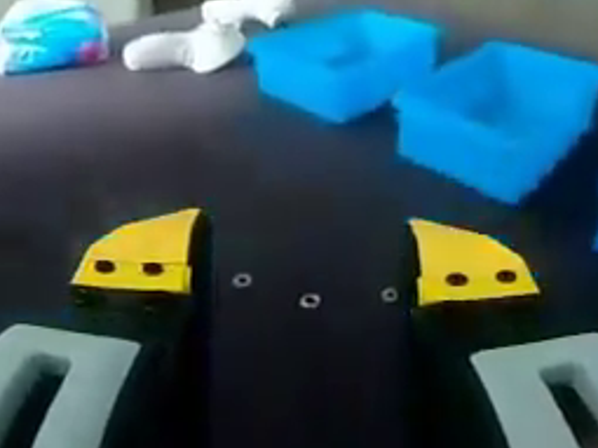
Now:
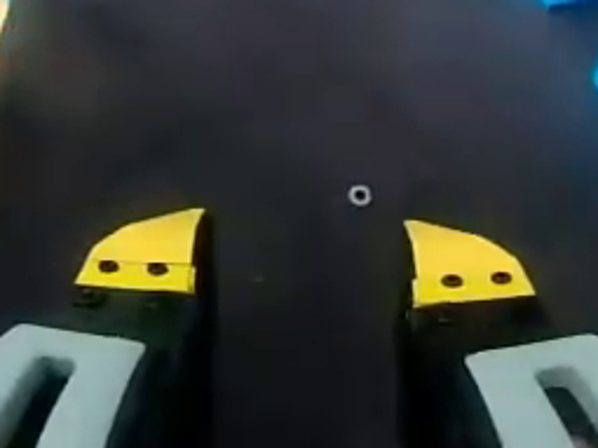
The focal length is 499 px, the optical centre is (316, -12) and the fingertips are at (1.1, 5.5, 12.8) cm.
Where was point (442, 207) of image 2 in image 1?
[318, 287]
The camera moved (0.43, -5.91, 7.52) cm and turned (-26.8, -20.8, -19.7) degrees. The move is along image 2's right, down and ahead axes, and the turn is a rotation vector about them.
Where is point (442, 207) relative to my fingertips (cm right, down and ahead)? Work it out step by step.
Match in image 1: (318, 287)
Lens distortion: large, but it has little effect on this depth
Without the rotation = (318, 287) rotated by (26.8, 20.8, 19.7) degrees = (438, 46)
Parallax in y = 46 - 207 = -161 px
Pixels from centre = 46 - (-12) = 58 px
Depth = (focal length * move down - pixels from centre * move ahead) / parallax = (499 * (-5.91) - 58 * 7.52) / (-161) = (-2949.09 - 436.16) / (-161) = -3385.25 / (-161) = 21.0 cm
Right of the camera: about 5.8 cm
Down from the camera: about 10.2 cm
Offset = (right, down, depth) - fingertips = (5.8, 10.2, 21.0) - (1.1, 5.5, 12.8) = (4.7, 4.7, 8.2) cm
If I closed now, would that point be between the fingertips? no
